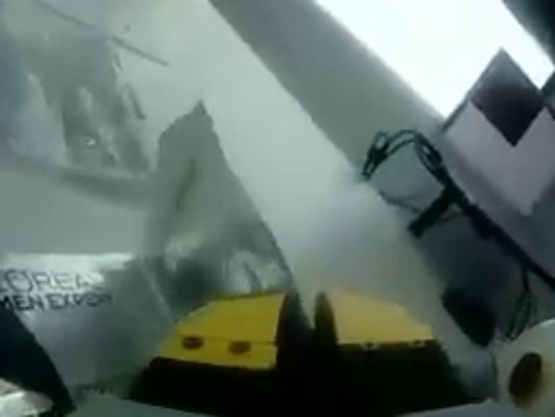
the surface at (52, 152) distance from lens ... 24.3 cm
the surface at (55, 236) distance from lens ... 20.8 cm
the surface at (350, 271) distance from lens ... 45.8 cm
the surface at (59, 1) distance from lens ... 39.3 cm
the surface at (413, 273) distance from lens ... 61.5 cm
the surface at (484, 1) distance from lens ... 122.7 cm
